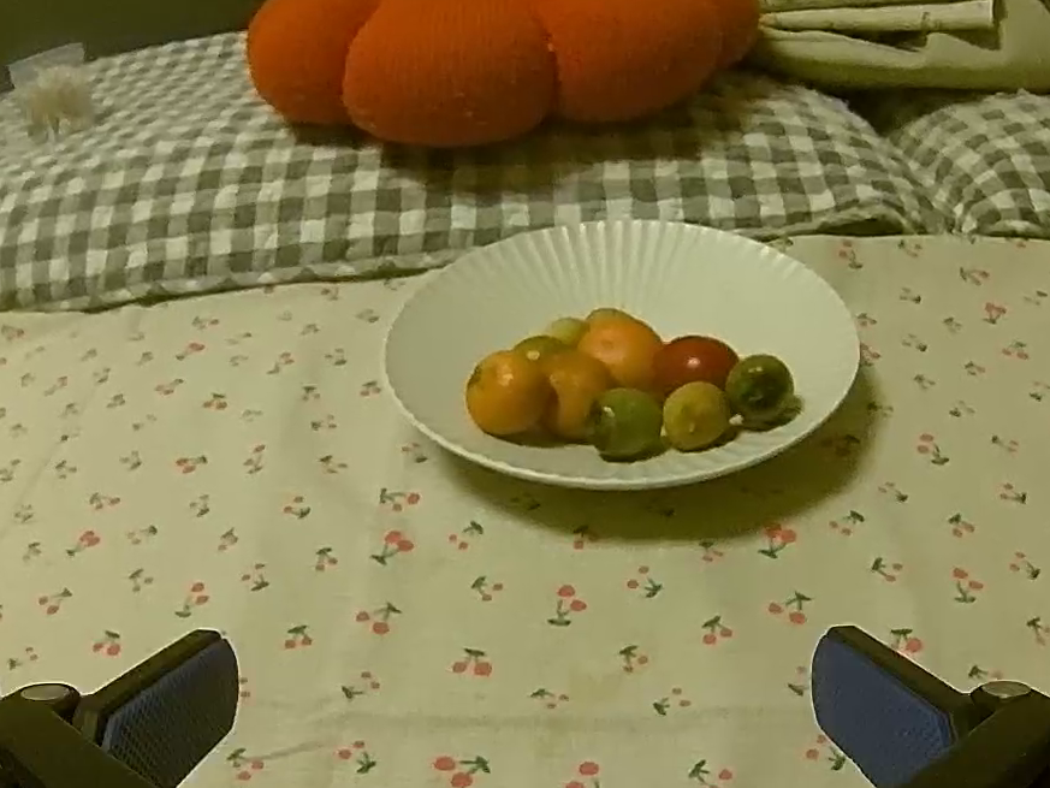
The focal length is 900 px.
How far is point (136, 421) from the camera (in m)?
0.445
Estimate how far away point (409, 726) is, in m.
0.287
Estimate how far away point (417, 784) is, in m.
0.269
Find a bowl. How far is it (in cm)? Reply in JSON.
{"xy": [623, 265], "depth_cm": 46.5}
